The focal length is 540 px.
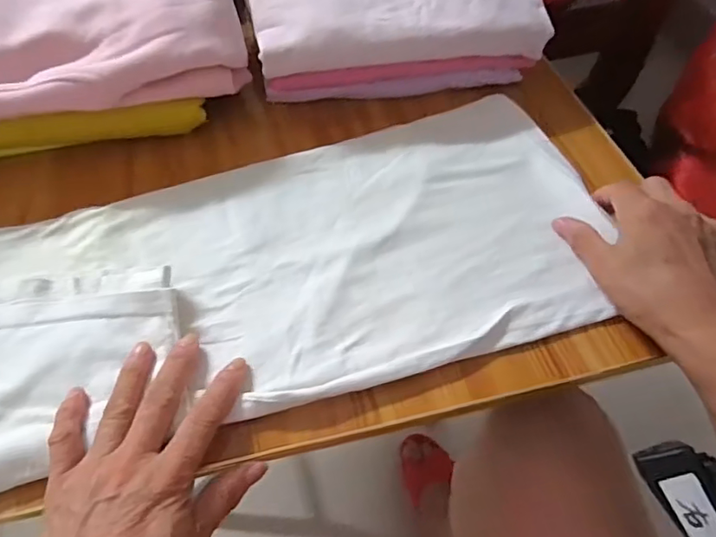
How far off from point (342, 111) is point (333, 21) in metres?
0.080

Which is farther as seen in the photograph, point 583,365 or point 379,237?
point 379,237

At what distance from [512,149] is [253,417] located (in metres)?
0.299

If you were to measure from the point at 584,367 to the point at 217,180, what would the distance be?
0.295 metres

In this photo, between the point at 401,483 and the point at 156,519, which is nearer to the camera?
the point at 156,519

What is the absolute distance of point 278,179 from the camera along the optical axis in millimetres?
427

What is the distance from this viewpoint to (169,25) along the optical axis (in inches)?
16.06

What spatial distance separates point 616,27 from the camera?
102.9 centimetres

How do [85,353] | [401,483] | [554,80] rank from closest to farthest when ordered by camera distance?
[85,353] < [554,80] < [401,483]

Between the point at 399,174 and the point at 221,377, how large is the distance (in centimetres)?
21.6

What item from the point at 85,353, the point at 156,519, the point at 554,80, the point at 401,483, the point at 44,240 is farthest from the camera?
the point at 401,483

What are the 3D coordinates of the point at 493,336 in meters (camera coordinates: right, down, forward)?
(0.086, 0.043, 0.356)

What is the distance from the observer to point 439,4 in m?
0.448

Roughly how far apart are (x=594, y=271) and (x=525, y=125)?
15.8 cm

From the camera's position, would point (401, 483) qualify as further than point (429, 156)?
Yes

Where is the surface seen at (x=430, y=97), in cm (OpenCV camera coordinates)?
(6.7, -16.0, 50.0)

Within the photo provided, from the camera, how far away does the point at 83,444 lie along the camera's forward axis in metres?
0.297

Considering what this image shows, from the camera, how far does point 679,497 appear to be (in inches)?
12.64

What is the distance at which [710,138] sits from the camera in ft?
2.941

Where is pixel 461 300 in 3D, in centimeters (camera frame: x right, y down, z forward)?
(7.1, 2.1, 37.9)

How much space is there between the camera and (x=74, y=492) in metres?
0.273

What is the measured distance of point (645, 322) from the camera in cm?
33.7

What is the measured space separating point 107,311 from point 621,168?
1.318 feet
